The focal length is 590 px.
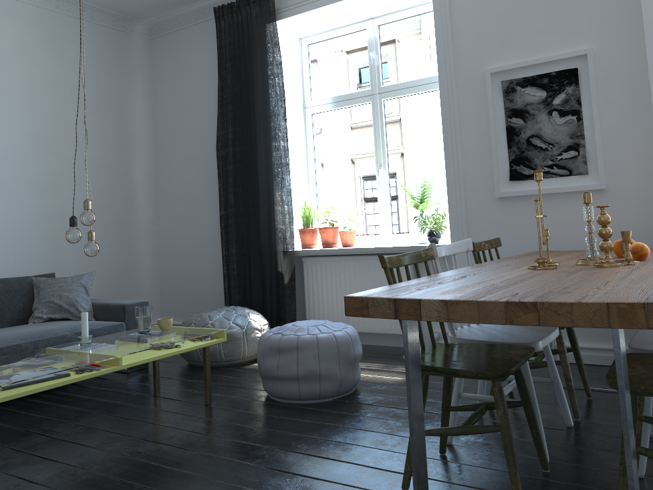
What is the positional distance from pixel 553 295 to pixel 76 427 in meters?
2.53

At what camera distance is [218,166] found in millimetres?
5255

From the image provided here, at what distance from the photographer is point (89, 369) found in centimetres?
274

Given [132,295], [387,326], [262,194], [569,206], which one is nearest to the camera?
[569,206]

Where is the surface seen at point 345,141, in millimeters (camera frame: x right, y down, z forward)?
(174, -929, 5216)

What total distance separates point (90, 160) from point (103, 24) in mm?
1329

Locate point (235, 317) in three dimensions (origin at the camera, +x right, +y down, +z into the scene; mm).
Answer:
(-658, 521, 4350)

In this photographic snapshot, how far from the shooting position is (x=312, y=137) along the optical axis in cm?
541

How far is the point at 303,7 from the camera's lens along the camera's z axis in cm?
477

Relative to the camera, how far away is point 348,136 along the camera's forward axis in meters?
5.20

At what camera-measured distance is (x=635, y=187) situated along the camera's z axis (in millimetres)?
3525

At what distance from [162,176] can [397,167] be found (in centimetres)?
242

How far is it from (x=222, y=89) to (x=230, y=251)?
1443mm

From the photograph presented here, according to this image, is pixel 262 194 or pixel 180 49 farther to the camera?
pixel 180 49

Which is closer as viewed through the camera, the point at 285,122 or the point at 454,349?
the point at 454,349

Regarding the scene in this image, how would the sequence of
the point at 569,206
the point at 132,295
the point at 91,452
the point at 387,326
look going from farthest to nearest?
the point at 132,295
the point at 387,326
the point at 569,206
the point at 91,452

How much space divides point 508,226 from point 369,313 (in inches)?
96.3

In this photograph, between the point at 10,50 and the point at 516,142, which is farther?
the point at 10,50

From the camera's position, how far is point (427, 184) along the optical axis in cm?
480

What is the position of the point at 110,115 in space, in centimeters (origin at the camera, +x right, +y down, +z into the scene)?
(-205, -123, 549)

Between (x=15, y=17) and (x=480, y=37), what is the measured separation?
3.77 meters

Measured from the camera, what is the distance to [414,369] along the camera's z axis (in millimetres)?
1882

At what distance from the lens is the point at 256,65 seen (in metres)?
4.93
